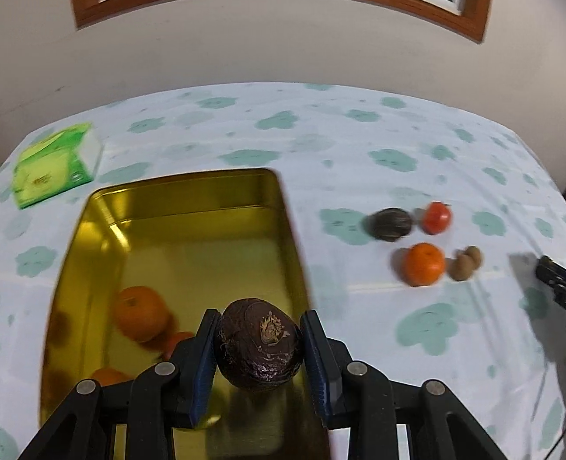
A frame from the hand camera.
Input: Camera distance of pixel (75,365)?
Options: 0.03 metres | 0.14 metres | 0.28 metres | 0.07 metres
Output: 0.14 metres
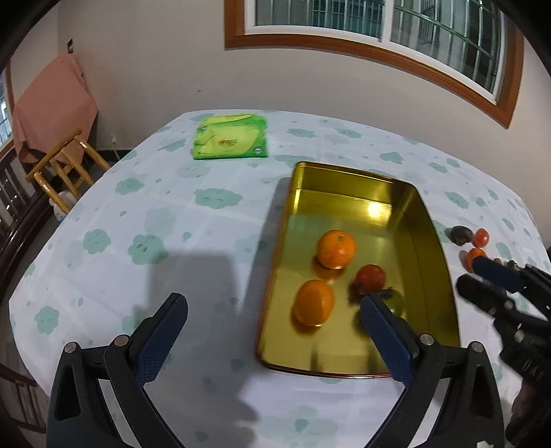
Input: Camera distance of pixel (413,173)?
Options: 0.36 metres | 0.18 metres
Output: 0.36 metres
